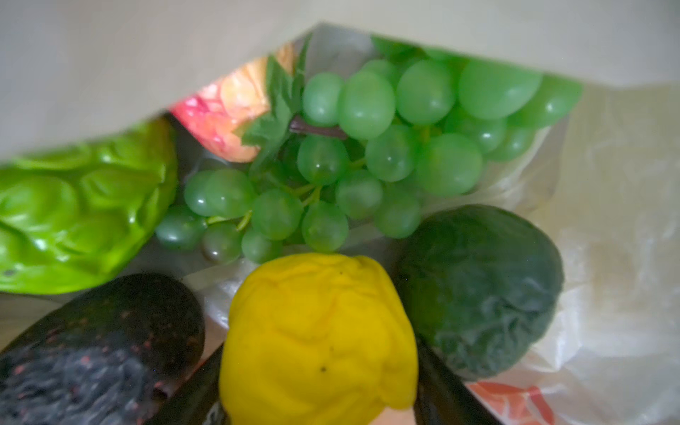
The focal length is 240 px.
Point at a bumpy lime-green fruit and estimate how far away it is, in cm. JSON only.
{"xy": [86, 198], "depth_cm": 6.3}
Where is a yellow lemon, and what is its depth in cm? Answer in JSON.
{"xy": [319, 357], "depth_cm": 6.5}
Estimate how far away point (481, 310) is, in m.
0.077
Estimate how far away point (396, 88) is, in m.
0.076
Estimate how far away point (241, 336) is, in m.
0.070
